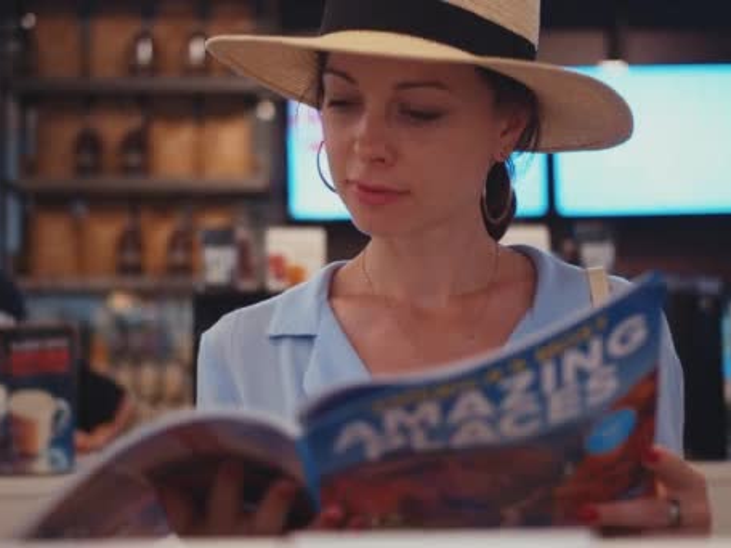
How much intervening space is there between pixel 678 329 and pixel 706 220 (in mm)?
2380

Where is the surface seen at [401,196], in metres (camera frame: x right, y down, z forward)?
(0.04, -0.08, 1.28)

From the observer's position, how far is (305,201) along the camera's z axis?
5.07m

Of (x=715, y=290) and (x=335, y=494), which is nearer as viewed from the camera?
(x=335, y=494)

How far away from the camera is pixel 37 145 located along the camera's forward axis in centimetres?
567

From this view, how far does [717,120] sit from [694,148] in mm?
147

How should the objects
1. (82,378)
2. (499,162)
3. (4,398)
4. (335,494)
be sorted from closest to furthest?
(335,494) → (499,162) → (4,398) → (82,378)

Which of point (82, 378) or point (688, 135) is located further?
point (688, 135)

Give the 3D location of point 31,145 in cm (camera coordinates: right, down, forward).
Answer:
(-153, -59, 566)

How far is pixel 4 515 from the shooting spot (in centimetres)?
247

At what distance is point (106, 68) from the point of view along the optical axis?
5.68 metres

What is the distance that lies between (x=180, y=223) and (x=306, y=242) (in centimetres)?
243

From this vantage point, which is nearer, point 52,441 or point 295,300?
point 295,300

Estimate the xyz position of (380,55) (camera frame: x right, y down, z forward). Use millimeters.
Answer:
(15, -219, 1239)

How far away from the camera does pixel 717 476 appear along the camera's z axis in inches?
99.7

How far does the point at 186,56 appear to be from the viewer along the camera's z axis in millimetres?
5633

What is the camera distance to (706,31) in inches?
211

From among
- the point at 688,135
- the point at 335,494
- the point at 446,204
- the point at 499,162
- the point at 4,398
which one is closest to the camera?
the point at 335,494

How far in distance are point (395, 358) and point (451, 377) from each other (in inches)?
27.1

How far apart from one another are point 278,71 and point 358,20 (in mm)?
281

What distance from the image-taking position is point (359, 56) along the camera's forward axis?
1265 mm

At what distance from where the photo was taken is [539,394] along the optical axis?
29.4 inches

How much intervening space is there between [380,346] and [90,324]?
4226 millimetres
